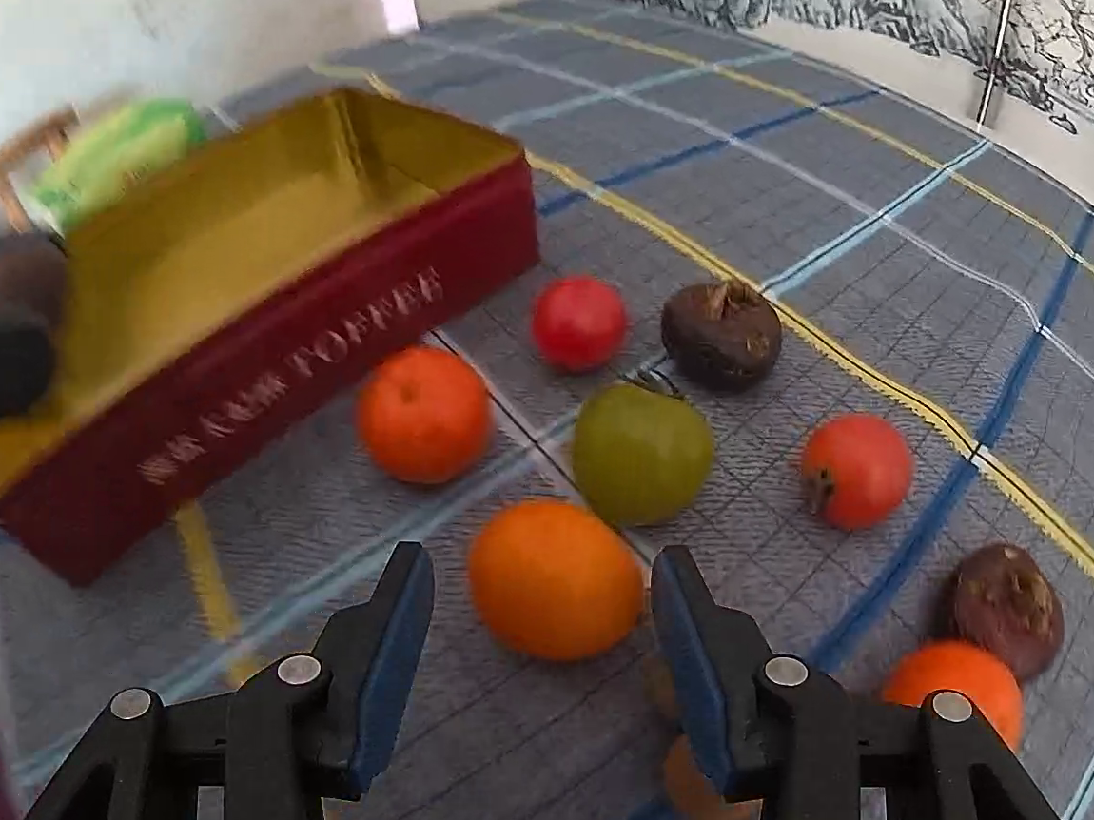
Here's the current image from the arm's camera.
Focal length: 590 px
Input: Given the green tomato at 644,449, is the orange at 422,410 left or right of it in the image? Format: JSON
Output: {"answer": "left"}
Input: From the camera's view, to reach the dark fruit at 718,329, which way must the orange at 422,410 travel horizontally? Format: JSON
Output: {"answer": "right"}
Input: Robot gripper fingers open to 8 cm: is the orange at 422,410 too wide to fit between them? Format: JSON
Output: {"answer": false}
